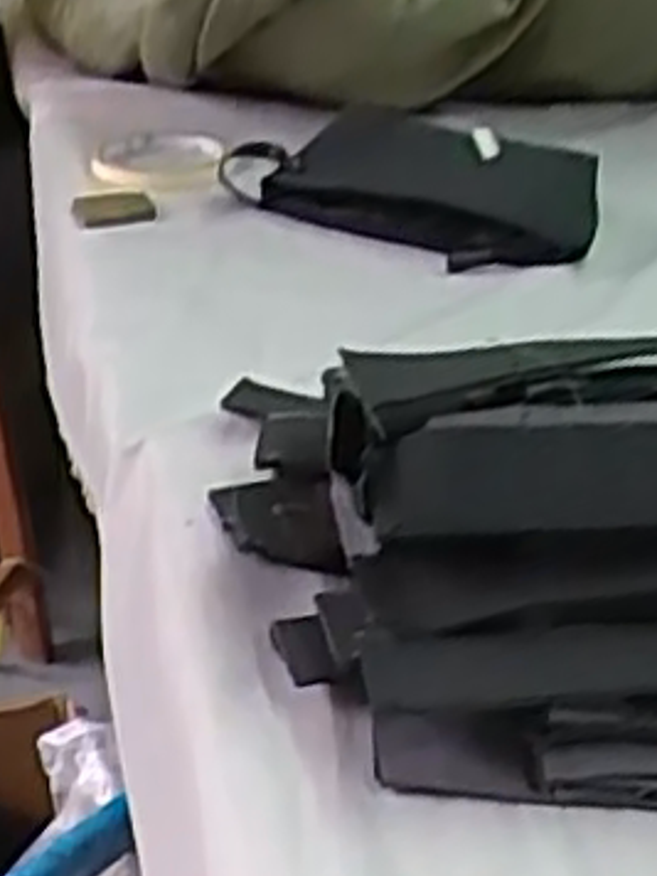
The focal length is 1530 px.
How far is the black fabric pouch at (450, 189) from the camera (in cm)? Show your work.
Opposite edges: (277, 161), (597, 230)
Real span ~ 18.4 cm
Apparent span = sqrt((597 - 277)**2 + (230 - 161)**2) = 327 px
Distance from the camera = focal length * real span / apparent span = 1530 * 18.4 / 327 = 86.1 cm
